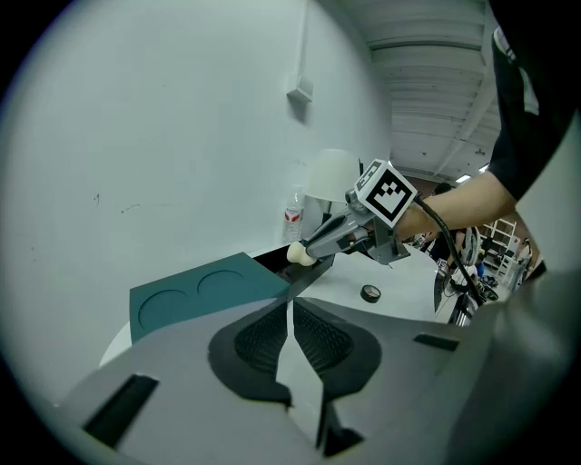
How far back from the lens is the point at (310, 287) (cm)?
32.4 centimetres.

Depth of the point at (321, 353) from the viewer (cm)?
6.5 centimetres.

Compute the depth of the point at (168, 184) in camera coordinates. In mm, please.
232 millimetres.

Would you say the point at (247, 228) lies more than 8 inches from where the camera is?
Yes.

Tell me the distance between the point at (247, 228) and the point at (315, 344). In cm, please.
38.0 centimetres.

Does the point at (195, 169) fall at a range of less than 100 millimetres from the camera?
No.

